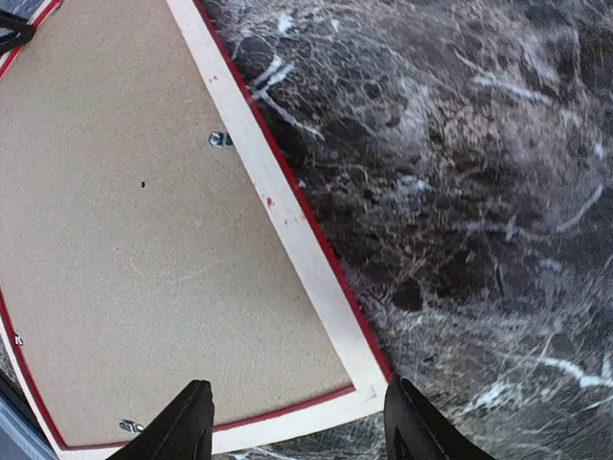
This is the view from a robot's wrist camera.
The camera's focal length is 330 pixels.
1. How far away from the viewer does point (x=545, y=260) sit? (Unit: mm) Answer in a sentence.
The range from the camera to point (x=545, y=260) is 136 mm.
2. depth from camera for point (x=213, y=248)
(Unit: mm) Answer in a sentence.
Looking through the camera, point (x=213, y=248) is about 170 mm away.
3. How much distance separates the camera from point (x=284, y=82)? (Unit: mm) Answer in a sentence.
The estimated depth of point (x=284, y=82) from the camera is 169 mm.
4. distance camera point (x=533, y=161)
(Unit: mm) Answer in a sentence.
From the lens, point (x=533, y=161) is about 137 mm away.
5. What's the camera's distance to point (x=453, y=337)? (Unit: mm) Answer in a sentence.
The estimated depth of point (x=453, y=337) from the camera is 150 mm.
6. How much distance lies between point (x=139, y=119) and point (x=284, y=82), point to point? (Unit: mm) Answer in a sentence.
Taking depth into account, point (x=139, y=119) and point (x=284, y=82) are 93 mm apart.
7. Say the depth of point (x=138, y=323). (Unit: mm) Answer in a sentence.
From where the picture was taken, point (x=138, y=323) is about 184 mm away.
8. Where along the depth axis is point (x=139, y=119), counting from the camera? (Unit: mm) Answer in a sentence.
The distance from the camera to point (x=139, y=119) comes out to 181 mm.
